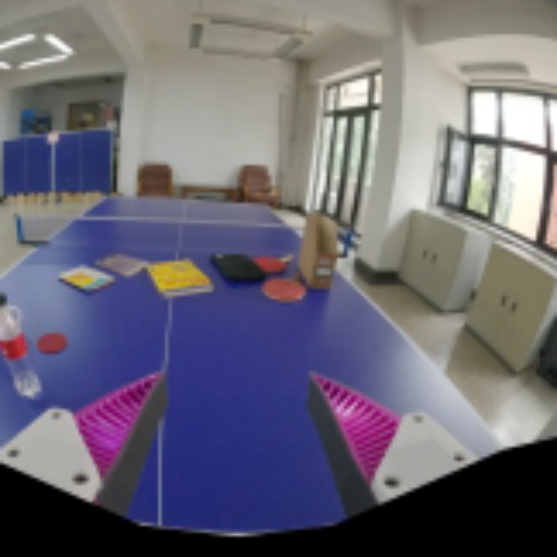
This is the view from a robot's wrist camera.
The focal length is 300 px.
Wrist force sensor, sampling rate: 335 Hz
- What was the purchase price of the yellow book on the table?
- Cannot be determined from the photo.
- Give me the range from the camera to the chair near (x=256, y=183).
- 20.6 ft
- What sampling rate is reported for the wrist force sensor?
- 335 Hz
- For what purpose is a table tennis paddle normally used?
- It is normally used to strike the ball in a game of table tennis.
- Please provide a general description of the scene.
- The photo shows an indoor room with white walls, dominated by a blue table tennis table on which books, a bottle, paddles and other items are placed. Two brown chairs stand against the far wall, and pale cabinets are positioned below the windows on the right. The two jaws of a gripper, with magenta ribbed parts, are visible in the foreground.
